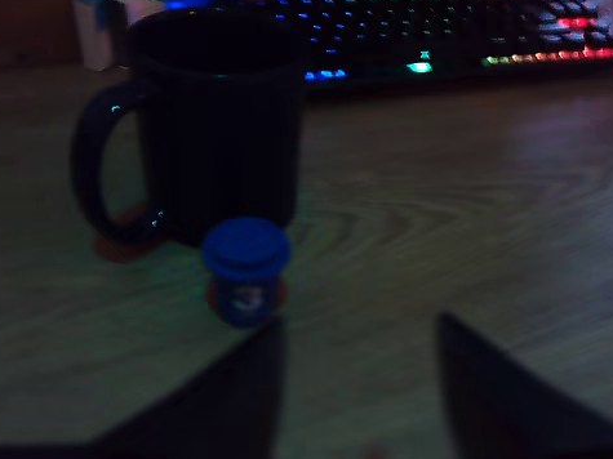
How far is the surface at <323, 59> from where the picture was taken? (Unit: m) Return JSON.
Answer: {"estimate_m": 0.409}
how far away is the surface at <227, 365> from the camera in this shot
(Unit: m) Return JSON.
Answer: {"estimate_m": 0.105}
Distance of the surface at <307, 146> from the lens? (Unit: m) Return JSON.
Answer: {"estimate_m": 0.382}
what is distance between the surface at <116, 365> and the surface at <76, 34>
(Unit: m) Return JSON.
Answer: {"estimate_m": 0.288}
the depth at the surface at <116, 365>? (Unit: m) Return JSON.
Answer: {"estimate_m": 0.245}
